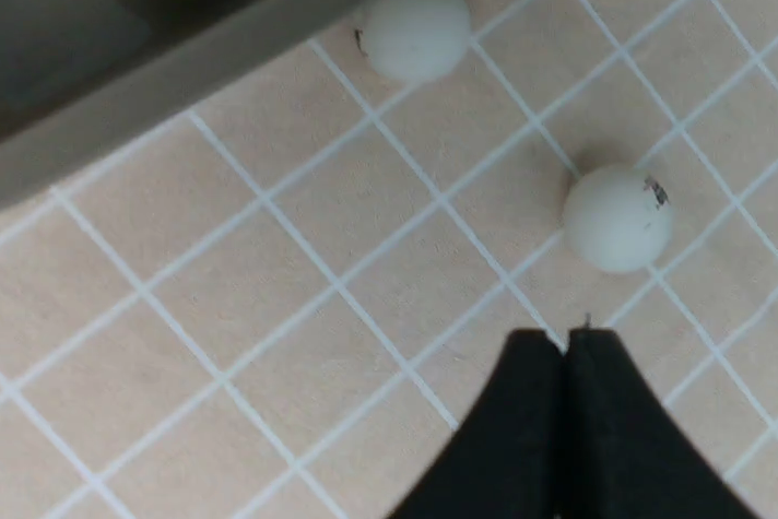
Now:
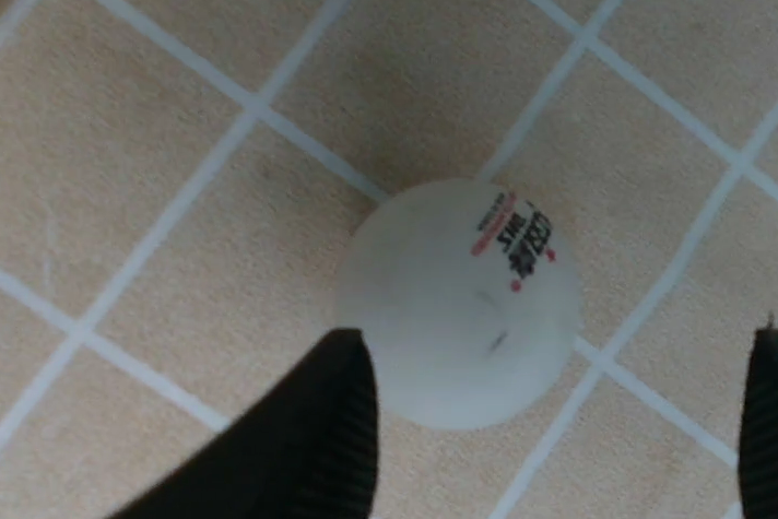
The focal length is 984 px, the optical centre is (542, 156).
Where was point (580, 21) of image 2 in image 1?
[678, 120]
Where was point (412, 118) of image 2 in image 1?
[598, 143]
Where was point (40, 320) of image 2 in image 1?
[428, 191]
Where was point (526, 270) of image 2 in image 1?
[659, 204]
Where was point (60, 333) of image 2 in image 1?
[432, 197]
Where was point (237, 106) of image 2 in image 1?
[527, 118]
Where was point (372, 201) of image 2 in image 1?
[574, 177]
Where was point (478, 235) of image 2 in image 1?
[643, 186]
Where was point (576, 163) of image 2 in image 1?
[664, 182]
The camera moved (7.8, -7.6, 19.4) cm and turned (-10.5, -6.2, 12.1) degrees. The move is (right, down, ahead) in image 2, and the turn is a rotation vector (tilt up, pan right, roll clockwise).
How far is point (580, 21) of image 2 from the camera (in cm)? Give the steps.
Match in image 1: (678, 120)
Lens distortion: small
Without the rotation = (678, 120) rotated by (10.5, 6.2, -12.1) degrees = (763, -106)
Disparity in x = 763 - 580 = 183 px
Pixels from centre = 763 - 542 = 221 px
Depth = (focal length * move right - pixels from centre * move ahead) / disparity = (984 * 7.8 - 221 * 19.4) / 183 = (7675.2 - 4287.4) / 183 = 3387.8 / 183 = 18.5 cm
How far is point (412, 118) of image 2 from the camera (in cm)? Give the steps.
Match in image 1: (598, 143)
Lens distortion: small
Without the rotation = (598, 143) rotated by (10.5, 6.2, -12.1) degrees = (684, -63)
Disparity in x = 684 - 412 = 272 px
Pixels from centre = 684 - 542 = 142 px
Depth = (focal length * move right - pixels from centre * move ahead) / disparity = (984 * 7.8 - 142 * 19.4) / 272 = (7675.2 - 2754.8) / 272 = 4920.4 / 272 = 18.1 cm
